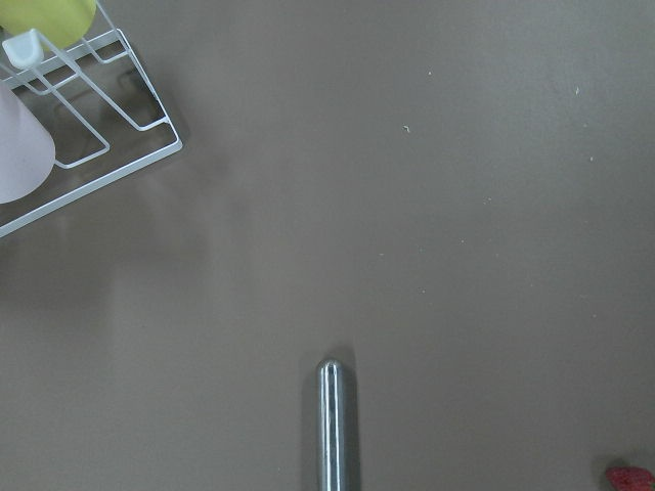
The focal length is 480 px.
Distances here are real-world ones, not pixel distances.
The spot at pixel (167,294) is how far from the spot at pixel (428,255)? Reply in plain English.
Answer:
The 3D distance between the spot at pixel (428,255) and the spot at pixel (167,294) comes to 230mm.
When you look at this photo, can you tell me which of the two, the spot at pixel (359,24) or the spot at pixel (28,387), is positioned farther away from the camera that took it? Reply in plain English.
Answer:
In terms of distance to the camera, between the spot at pixel (359,24) and the spot at pixel (28,387) the larger belongs to the spot at pixel (359,24).
need distance the spot at pixel (102,56) to the spot at pixel (28,387)
Reply in plain English.
Answer:
distance from the spot at pixel (102,56) to the spot at pixel (28,387) is roughly 301mm
what's the real distance the spot at pixel (359,24) to the spot at pixel (543,257)
Reply in plain English.
Answer:
The estimated distance from the spot at pixel (543,257) to the spot at pixel (359,24) is 286mm.
Taking the spot at pixel (149,475) as the reference, how far behind it is the spot at pixel (102,56) in depth? Reply in plain English.
Answer:
The front-to-back separation from the spot at pixel (149,475) back to the spot at pixel (102,56) is 68mm.
How far is the spot at pixel (167,294) from me, looking through this camera? Reply in plain English.
Answer:
The camera sees the spot at pixel (167,294) at a depth of 408mm.
i need the depth for the spot at pixel (428,255)
Reply in plain English.
Answer:
The camera sees the spot at pixel (428,255) at a depth of 426mm.
